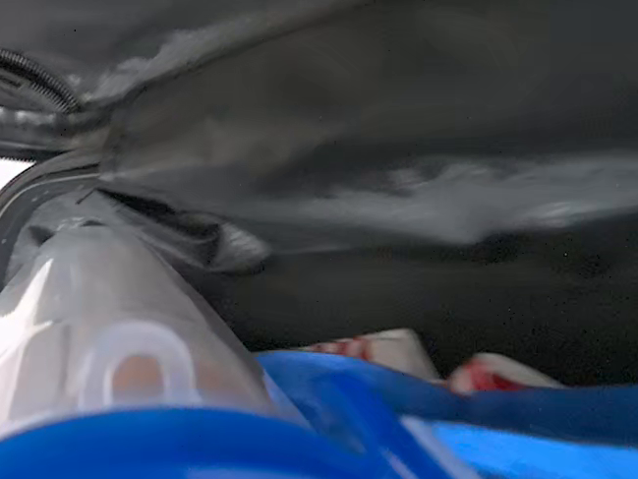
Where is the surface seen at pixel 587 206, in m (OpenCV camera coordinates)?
(0.076, -0.009, 0.231)

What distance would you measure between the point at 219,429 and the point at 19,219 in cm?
22.4

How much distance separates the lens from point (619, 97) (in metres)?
0.162

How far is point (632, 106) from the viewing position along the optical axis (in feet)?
0.535

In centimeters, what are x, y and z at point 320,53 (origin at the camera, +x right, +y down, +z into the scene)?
(-0.2, -4.6, 18.4)

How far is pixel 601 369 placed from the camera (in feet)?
0.790

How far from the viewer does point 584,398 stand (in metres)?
0.209

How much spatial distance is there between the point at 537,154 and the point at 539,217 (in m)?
0.061

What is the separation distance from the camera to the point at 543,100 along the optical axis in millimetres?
166

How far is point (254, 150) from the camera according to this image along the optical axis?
0.659ft

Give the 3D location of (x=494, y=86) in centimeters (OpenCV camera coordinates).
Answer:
(3.7, -3.3, 16.8)

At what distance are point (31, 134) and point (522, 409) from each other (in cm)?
20.8

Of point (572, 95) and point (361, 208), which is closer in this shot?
point (572, 95)

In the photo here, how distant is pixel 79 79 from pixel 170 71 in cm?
5.3

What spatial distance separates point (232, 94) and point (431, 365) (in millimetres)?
121

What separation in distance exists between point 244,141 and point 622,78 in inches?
3.68

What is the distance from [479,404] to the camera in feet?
0.701

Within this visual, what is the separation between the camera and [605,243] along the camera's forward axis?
237 millimetres

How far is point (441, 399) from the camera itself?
21.9cm
